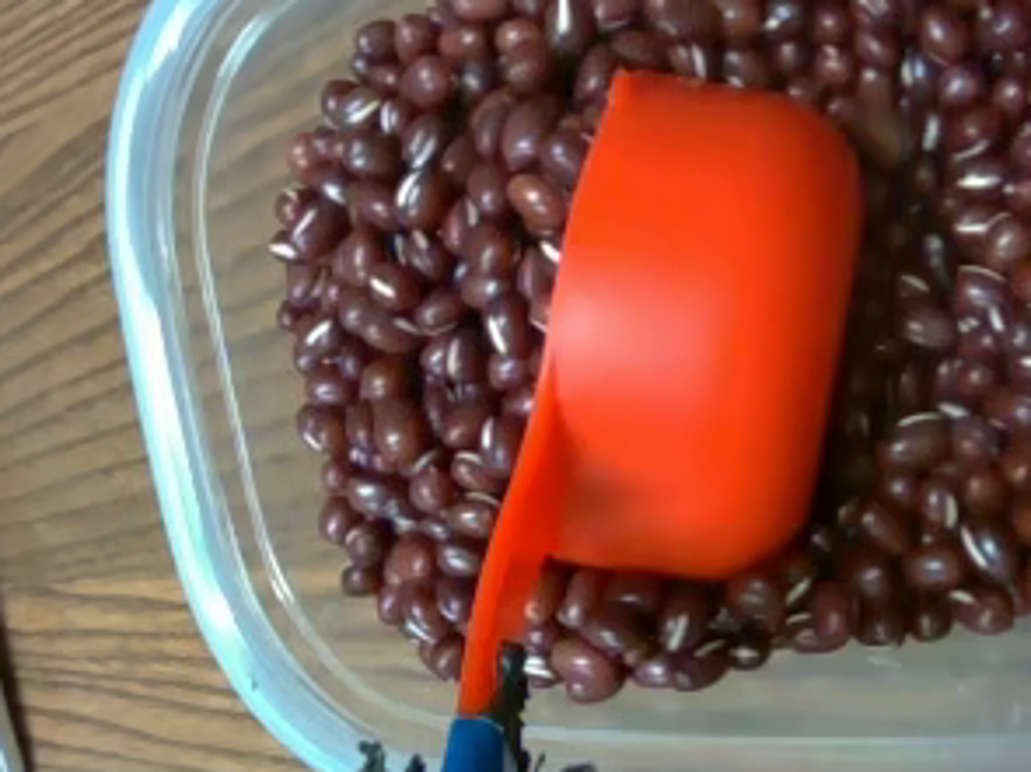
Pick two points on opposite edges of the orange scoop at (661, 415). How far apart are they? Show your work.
Physical span ≈ 3.3 cm
Opposite edges: (539, 385), (820, 454)
Span in the image = √((820 - 539)² + (454 - 385)²) = 289 px
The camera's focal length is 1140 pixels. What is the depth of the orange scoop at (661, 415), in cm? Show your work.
Distance from the camera = focal length · physical span / span in the image = 1140 · 3.3 / 289 = 13.0 cm
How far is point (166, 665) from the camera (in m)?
0.283
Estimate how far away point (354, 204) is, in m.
0.159
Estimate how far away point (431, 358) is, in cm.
15.4
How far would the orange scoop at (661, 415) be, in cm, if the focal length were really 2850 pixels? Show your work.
Distance from the camera = focal length · physical span / span in the image = 2850 · 3.3 / 289 = 32.5 cm
